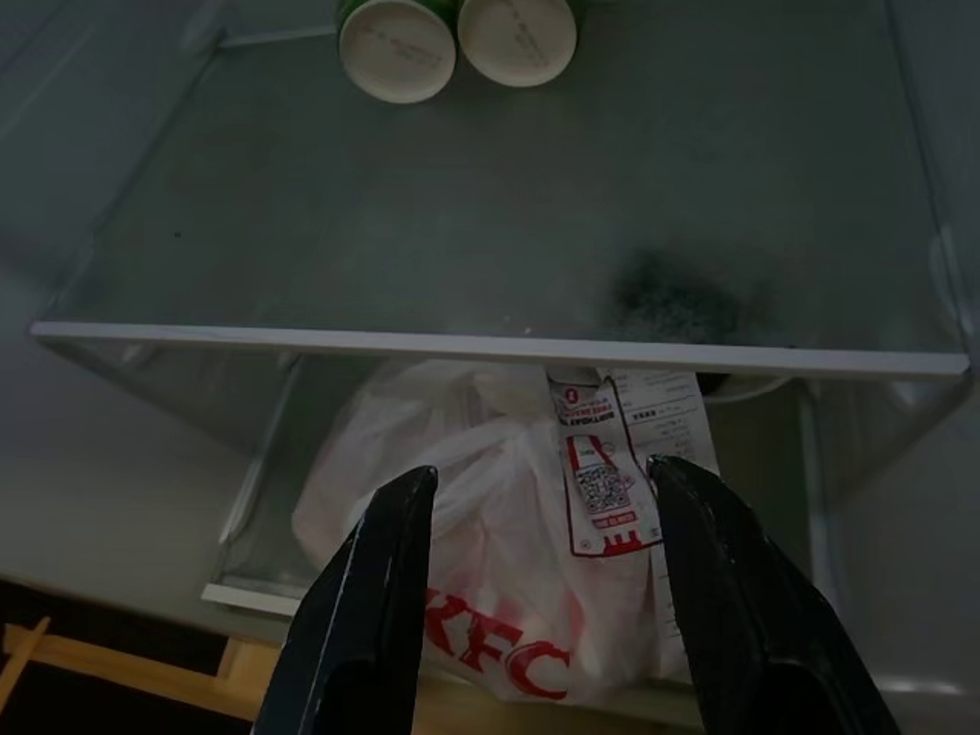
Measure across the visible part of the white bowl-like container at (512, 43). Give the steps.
Real span: about 6.0 cm
Edges: (460, 43), (576, 43)
Apparent span = 576 - 460 = 116 px
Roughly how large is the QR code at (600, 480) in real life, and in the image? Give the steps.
Real span: about 2.5 cm
Edges: (596, 465), (609, 509)
Apparent span = sqrt((609 - 596)^2 + (509 - 465)^2) = 46 px
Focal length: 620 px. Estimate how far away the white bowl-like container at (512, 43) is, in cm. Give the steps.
Depth = focal length * real span / apparent span = 620 * 6.0 / 116 = 32.1 cm
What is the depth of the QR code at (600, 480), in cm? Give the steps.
Depth = focal length * real span / apparent span = 620 * 2.5 / 46 = 33.7 cm
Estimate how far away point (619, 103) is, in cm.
32.7
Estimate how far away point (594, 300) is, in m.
0.28
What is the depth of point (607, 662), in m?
0.33
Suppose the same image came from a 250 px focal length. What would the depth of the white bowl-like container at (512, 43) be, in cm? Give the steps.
Depth = focal length * real span / apparent span = 250 * 6.0 / 116 = 12.9 cm
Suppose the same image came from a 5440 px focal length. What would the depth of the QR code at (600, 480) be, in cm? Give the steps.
Depth = focal length * real span / apparent span = 5440 * 2.5 / 46 = 295.7 cm
